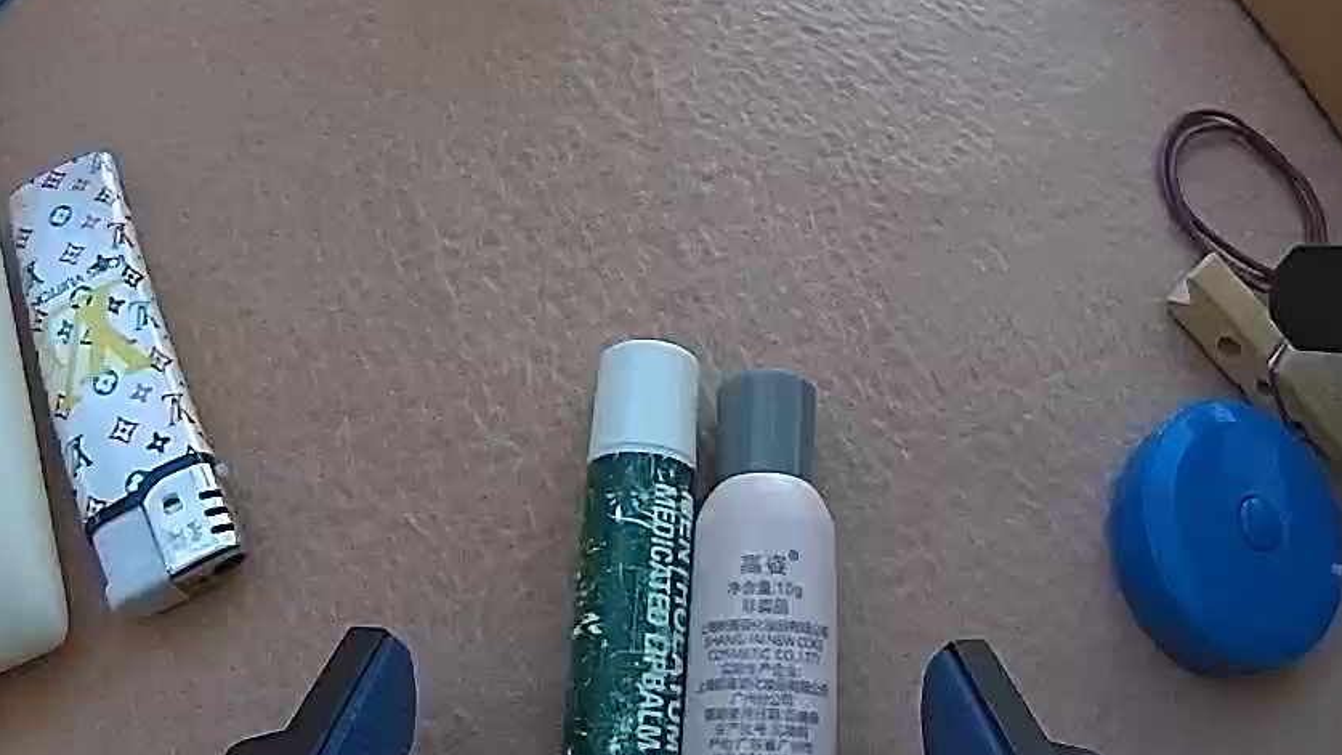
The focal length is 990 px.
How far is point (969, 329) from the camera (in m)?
0.173
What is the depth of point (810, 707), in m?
0.121
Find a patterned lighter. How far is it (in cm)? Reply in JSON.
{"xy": [143, 468], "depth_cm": 12.9}
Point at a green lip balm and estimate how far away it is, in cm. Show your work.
Location: (642, 483)
Opposite edges: (574, 582), (689, 592)
Size in the image = sqrt((689 - 574)^2 + (592 - 582)^2) = 115 px
Actual size ≈ 1.5 cm
Depth = focal length * actual size / size in the image = 990 * 1.5 / 115 = 12.9 cm
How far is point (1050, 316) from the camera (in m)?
0.177
